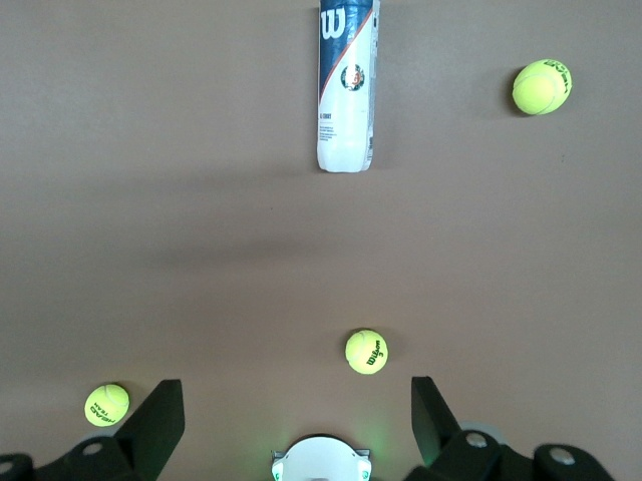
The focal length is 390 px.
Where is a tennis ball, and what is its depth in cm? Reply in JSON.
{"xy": [543, 85], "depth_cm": 47.8}
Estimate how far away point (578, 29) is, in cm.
50.8
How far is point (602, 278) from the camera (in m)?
0.620
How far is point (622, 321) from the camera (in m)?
0.644
